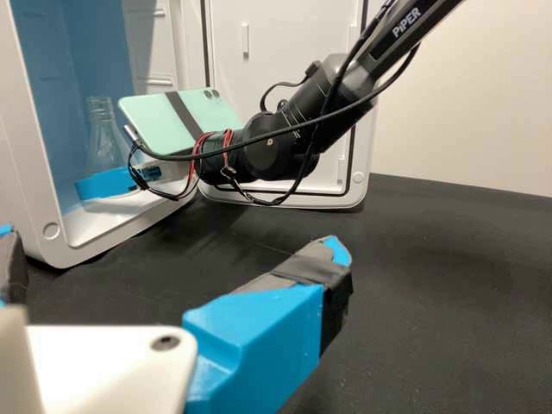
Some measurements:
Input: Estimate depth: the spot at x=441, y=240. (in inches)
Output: About 20.6 in from the camera.
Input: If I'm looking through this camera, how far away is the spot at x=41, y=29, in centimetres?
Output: 58.1 cm.
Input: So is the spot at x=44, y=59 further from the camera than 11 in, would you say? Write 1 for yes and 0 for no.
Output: 1
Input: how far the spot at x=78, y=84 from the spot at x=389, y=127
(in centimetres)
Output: That's roughly 55.0 cm.
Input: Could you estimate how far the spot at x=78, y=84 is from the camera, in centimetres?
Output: Close to 64.5 cm.
